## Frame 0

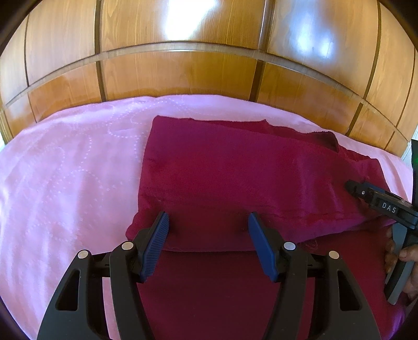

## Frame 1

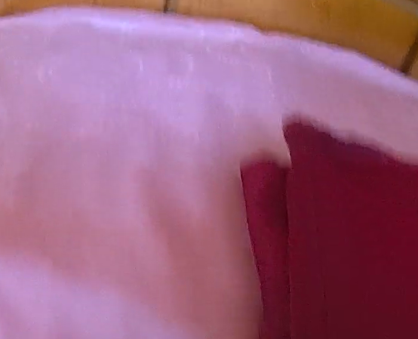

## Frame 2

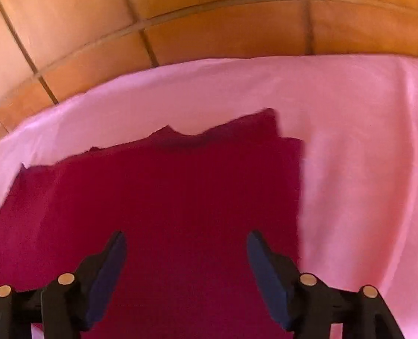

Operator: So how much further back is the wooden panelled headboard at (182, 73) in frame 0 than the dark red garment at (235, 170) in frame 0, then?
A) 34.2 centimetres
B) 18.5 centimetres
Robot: B
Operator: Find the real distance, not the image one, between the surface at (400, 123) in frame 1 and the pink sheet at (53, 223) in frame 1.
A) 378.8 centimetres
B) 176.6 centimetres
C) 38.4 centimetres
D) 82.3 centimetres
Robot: C
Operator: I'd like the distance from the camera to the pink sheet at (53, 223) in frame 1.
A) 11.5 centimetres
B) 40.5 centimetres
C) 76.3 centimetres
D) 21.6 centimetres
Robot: D
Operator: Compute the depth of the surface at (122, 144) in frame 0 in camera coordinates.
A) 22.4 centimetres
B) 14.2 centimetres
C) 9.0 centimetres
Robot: A
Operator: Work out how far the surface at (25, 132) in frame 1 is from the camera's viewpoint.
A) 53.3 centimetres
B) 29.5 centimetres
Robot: B
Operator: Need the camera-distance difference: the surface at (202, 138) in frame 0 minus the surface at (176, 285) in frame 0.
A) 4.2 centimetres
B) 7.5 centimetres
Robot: B
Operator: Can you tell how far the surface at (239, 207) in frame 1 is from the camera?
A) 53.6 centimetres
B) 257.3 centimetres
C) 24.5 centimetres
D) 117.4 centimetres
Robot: C
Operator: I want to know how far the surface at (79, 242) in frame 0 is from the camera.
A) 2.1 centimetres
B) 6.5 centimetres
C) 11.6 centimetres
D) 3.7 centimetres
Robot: C
